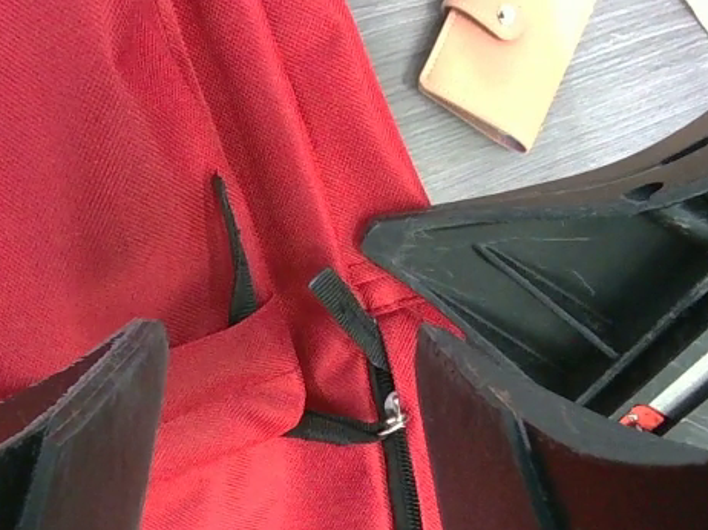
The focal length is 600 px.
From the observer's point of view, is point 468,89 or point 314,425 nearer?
point 314,425

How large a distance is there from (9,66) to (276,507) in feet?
0.565

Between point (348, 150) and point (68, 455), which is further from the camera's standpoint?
point (348, 150)

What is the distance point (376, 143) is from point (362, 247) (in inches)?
1.30

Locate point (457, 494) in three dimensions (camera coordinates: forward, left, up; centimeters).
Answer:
(11.4, -1.9, -4.3)

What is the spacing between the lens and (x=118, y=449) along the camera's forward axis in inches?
4.15

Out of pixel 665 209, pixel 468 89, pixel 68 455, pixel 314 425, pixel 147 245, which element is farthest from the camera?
pixel 468 89

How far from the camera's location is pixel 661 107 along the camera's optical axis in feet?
1.277

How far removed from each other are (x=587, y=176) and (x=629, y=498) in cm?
14.0

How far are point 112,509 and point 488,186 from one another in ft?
0.933

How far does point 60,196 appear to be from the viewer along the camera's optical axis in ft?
0.562

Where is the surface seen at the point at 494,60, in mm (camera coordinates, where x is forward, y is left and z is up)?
(318, -72, 106)

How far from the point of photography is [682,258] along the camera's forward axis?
6.41 inches

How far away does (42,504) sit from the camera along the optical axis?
73 mm

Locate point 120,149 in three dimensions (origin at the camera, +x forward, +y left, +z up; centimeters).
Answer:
(17.4, 7.0, 3.4)

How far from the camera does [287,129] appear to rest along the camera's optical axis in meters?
0.185

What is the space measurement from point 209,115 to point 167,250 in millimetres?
44

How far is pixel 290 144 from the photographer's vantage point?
0.186 metres

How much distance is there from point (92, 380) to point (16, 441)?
2.8cm

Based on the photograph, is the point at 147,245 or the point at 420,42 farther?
the point at 420,42

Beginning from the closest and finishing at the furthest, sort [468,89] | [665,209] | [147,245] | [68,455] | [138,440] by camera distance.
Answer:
1. [68,455]
2. [138,440]
3. [665,209]
4. [147,245]
5. [468,89]

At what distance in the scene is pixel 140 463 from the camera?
0.395ft

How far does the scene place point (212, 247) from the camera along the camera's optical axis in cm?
19.2
